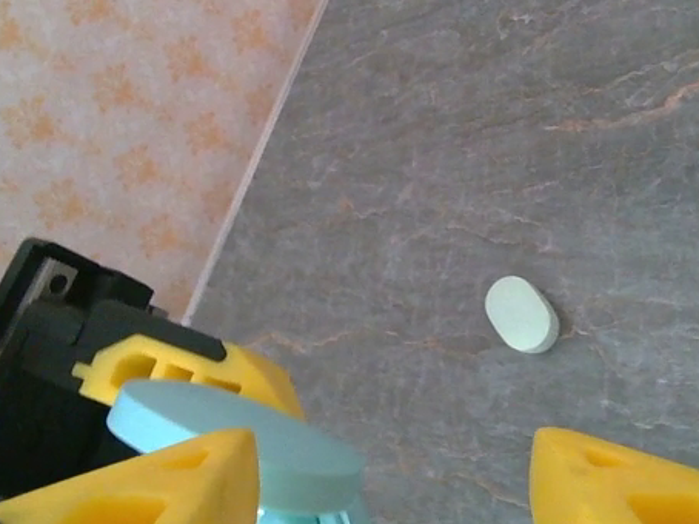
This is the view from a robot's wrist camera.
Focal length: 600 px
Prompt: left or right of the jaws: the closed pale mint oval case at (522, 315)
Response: right

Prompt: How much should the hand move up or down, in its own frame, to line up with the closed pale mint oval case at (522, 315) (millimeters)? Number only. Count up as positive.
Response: -172

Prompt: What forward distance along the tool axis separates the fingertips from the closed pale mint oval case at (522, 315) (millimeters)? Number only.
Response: 293

